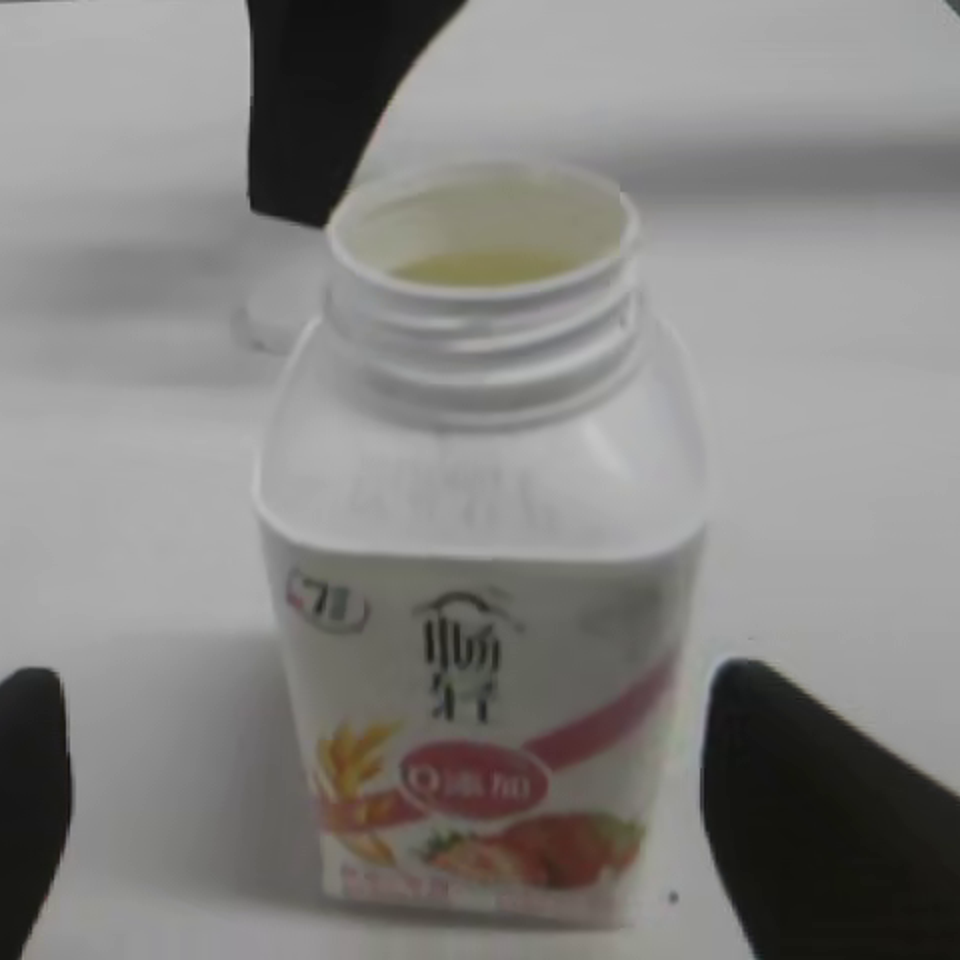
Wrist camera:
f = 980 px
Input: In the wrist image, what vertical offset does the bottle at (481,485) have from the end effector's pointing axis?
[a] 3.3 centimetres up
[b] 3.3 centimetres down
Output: [a] 3.3 centimetres up
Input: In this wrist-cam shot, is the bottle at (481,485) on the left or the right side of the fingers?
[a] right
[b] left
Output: [a] right
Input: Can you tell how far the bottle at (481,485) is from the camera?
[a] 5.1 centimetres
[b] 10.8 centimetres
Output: [b] 10.8 centimetres
